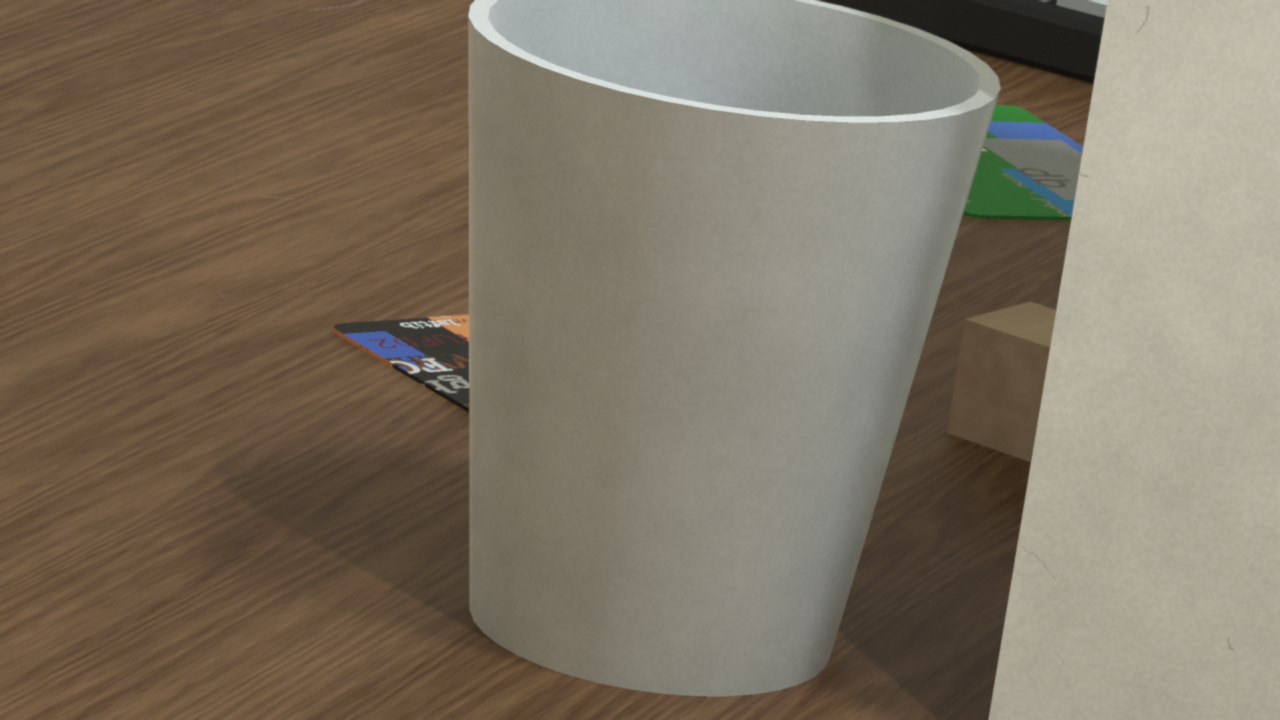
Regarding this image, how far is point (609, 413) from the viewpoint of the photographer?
0.82 meters

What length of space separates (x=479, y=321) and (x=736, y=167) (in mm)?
58

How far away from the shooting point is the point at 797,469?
2.706ft

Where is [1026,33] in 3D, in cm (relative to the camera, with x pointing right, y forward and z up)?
(8.9, 126.3, 7.6)

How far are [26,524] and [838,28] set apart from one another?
152 mm

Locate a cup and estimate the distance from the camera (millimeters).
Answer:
[697,320], 810 millimeters

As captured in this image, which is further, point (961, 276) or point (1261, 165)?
point (961, 276)

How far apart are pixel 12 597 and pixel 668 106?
0.13m

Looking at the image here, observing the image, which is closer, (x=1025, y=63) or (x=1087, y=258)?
(x=1087, y=258)

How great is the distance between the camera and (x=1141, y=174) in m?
0.80

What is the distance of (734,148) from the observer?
2.620ft

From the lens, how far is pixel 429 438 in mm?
940

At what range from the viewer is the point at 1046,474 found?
0.81 m

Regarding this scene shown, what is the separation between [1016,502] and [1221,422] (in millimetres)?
147

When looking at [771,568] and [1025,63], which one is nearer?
[771,568]

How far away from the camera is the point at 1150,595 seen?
81.5cm

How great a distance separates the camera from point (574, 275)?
0.81 meters

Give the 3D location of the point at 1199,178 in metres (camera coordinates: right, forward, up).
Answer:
(0.082, 0.797, 0.027)
